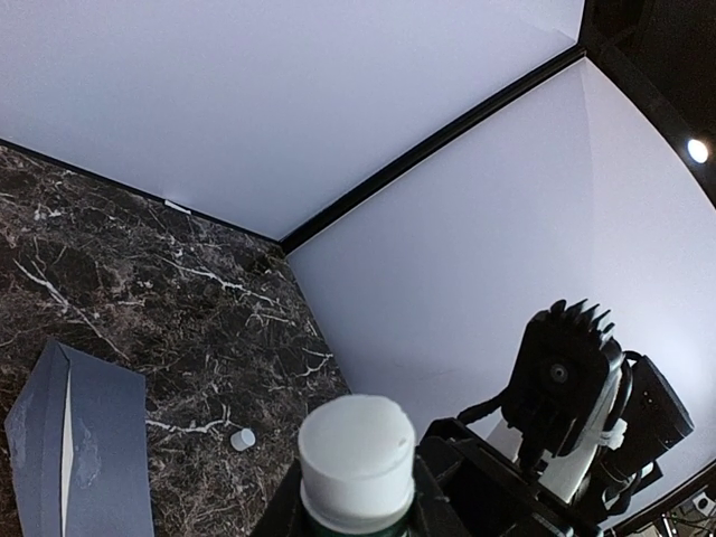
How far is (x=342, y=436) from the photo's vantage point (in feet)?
0.203

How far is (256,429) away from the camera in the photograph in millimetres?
493

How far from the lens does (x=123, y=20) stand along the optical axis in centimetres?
33.1

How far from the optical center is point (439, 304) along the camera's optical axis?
0.833 metres

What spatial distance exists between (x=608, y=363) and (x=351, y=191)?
2.880 ft

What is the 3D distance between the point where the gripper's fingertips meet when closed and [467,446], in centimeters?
8.5

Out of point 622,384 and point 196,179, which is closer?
point 622,384

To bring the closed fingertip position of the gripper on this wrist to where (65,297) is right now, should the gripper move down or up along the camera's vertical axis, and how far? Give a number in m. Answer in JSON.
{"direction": "up", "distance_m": 0.025}

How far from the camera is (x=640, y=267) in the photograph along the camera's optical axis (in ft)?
2.157

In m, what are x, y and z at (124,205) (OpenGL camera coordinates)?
(-0.334, 0.097, -0.501)

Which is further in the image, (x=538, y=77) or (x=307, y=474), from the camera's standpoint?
(x=538, y=77)

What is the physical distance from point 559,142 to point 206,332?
32.82 inches

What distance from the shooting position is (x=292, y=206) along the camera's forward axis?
34.78 inches

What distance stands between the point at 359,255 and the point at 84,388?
0.709 m

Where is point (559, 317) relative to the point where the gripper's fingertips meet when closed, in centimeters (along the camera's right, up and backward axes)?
(6.9, 3.8, -2.3)

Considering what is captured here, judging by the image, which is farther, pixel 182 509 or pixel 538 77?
pixel 538 77

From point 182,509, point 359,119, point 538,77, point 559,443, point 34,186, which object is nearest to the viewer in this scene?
point 559,443

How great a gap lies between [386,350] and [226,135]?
0.568 metres

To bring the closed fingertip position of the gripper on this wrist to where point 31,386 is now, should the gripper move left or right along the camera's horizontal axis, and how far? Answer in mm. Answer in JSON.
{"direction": "left", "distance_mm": 263}

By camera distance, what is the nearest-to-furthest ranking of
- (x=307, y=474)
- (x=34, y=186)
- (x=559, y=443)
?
(x=307, y=474)
(x=559, y=443)
(x=34, y=186)

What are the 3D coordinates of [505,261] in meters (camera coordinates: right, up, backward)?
(0.340, 0.020, -0.789)

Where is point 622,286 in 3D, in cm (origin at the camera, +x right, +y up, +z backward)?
(58.0, -3.5, -67.0)

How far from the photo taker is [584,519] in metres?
0.119

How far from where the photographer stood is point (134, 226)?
0.500 m

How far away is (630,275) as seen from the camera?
66.6 centimetres

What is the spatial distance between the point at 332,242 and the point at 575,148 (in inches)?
25.23

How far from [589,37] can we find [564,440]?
9.837ft
